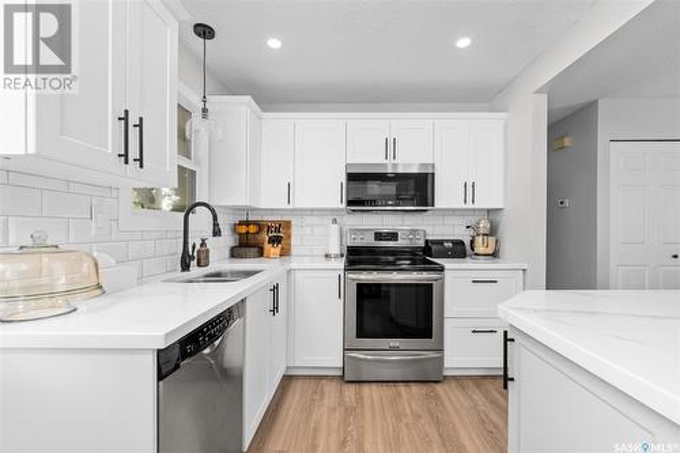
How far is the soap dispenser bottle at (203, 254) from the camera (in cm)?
232.6
